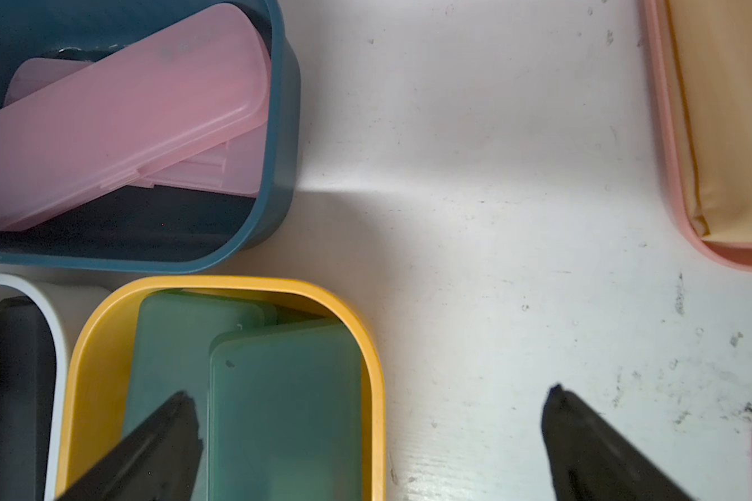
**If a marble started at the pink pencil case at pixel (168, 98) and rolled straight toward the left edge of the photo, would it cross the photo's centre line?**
no

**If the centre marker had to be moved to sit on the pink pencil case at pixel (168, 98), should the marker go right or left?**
left

